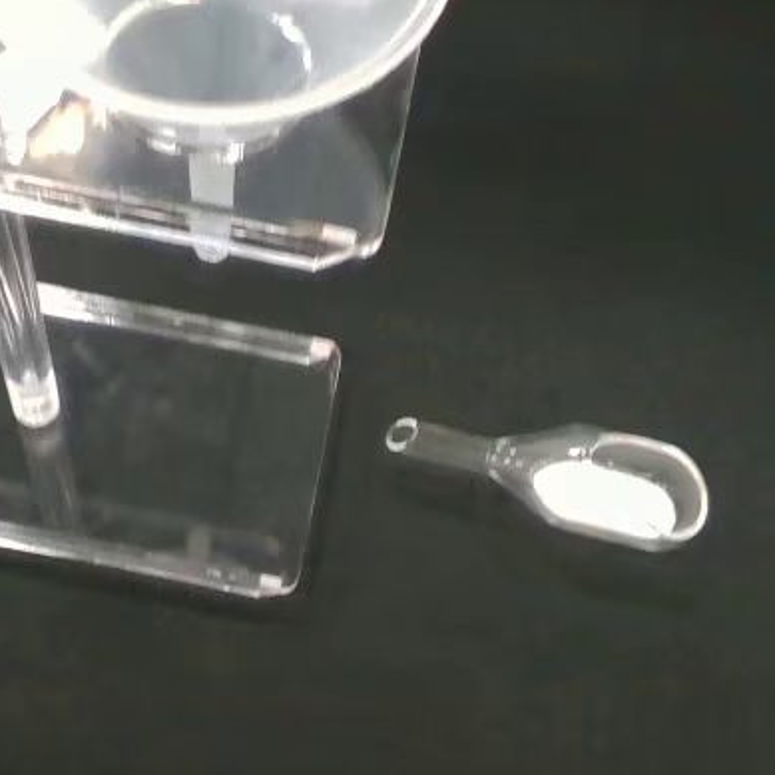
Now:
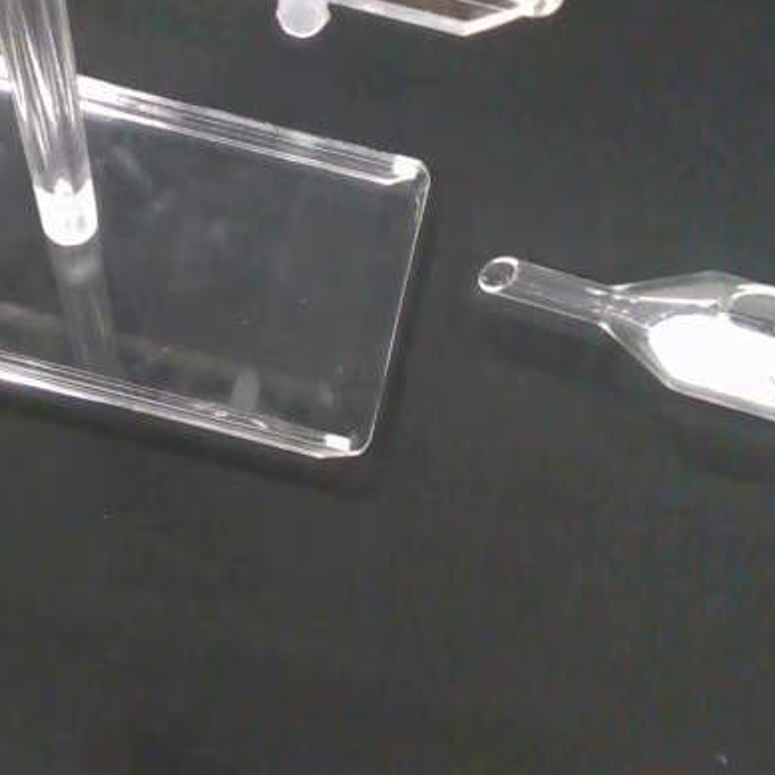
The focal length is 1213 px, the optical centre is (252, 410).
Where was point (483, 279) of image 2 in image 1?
[389, 438]
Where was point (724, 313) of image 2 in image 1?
[590, 460]
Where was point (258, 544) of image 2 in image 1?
[205, 676]
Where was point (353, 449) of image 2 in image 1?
[284, 587]
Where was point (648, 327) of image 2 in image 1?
[531, 474]
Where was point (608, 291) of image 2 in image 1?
[493, 445]
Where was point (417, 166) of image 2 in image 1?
[330, 346]
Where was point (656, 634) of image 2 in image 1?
[553, 739]
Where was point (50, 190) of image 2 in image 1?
[19, 380]
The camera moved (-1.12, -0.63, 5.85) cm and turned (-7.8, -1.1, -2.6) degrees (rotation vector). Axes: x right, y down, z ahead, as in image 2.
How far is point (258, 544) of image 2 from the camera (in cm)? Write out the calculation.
In image 1: (205, 676)
Lens distortion: small
Without the rotation = (205, 676) rotated by (7.8, 1.1, 2.6) degrees = (221, 505)
Parallax in y = 505 - 544 = -39 px
Pixels from centre = 505 - 410 = 95 px
Depth = (focal length * move down - pixels from centre * move ahead) / parallax = (1213 * (-0.63) - 95 * 5.85) / (-39) = (-764.19 - 555.75) / (-39) = -1319.94 / (-39) = 33.8 cm
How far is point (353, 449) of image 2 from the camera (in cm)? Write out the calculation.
In image 1: (284, 587)
Lens distortion: small
Without the rotation = (284, 587) rotated by (7.8, 1.1, 2.6) degrees = (303, 423)
Parallax in x = 303 - 353 = -50 px
Pixels from centre = 303 - 252 = 51 px
Depth = (focal length * move right - pixels from centre * move ahead) / parallax = (1213 * (-1.12) - 51 * 5.85) / (-50) = (-1358.56 - 298.35) / (-50) = -1656.91 / (-50) = 33.1 cm
